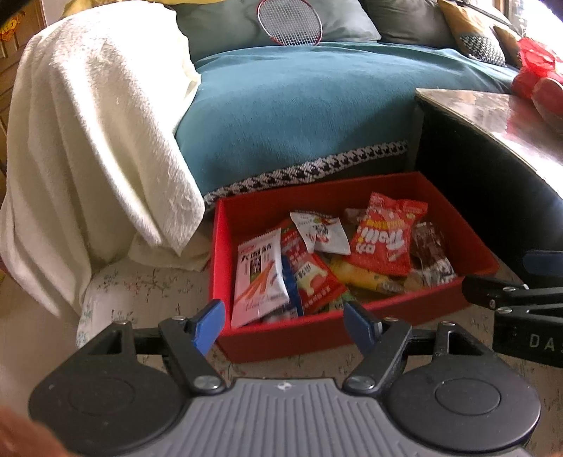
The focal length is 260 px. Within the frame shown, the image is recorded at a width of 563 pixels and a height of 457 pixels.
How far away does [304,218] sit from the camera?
0.326 metres

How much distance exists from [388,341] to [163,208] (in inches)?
10.29

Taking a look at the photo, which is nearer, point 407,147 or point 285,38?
point 407,147

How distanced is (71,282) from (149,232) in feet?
0.667

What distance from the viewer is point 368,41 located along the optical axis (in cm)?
71.7

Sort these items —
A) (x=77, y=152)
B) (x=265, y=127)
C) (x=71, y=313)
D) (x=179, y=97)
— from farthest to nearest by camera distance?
1. (x=71, y=313)
2. (x=179, y=97)
3. (x=265, y=127)
4. (x=77, y=152)

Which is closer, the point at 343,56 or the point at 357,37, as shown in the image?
the point at 343,56

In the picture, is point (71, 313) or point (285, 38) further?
point (285, 38)

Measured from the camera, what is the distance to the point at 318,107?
0.290m

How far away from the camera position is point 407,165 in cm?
40.4

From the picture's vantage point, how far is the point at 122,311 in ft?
0.920

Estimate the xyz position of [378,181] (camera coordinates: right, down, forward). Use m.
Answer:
(0.126, -0.081, 0.325)

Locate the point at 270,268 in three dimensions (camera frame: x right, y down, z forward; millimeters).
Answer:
(-13, 26, 261)

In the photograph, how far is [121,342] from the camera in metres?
0.076

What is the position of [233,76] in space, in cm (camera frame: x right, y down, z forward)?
(-8.9, -29.4, 38.9)

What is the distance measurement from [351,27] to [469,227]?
0.859 m

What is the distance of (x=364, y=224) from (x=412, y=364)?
0.539 feet

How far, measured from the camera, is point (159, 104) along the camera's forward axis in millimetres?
227

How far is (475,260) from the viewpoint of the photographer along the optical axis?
0.232 metres

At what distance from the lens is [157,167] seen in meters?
0.240

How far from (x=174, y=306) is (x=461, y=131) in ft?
1.402

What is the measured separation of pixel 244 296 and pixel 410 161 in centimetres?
35.3

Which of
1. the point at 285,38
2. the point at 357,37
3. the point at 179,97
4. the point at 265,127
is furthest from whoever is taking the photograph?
the point at 357,37
